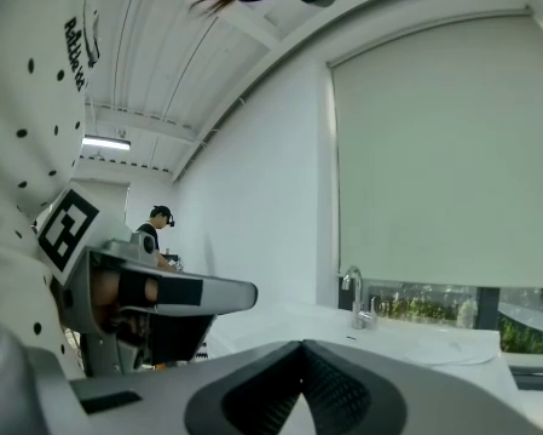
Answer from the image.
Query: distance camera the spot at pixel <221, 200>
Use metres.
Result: Depth: 1.833 m.
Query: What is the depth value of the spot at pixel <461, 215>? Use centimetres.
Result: Around 49.2 cm.
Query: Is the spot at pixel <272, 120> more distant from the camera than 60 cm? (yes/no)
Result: yes
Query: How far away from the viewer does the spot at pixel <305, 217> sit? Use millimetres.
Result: 939 mm, roughly.
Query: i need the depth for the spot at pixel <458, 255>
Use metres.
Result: Depth: 0.473 m.
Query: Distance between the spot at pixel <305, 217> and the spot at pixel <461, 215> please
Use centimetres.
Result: Roughly 71.9 cm.
